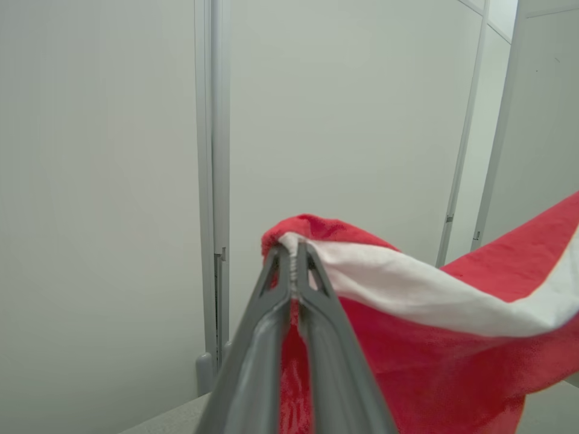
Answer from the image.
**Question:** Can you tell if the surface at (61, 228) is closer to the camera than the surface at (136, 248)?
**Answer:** Yes.

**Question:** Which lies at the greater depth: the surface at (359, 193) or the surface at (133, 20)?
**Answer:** The surface at (359, 193).

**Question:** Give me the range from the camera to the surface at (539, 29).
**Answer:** 86.1 centimeters.

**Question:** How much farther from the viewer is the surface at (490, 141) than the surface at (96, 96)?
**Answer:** 68.0 centimeters.

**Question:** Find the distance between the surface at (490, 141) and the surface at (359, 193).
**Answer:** 69.6 centimeters.

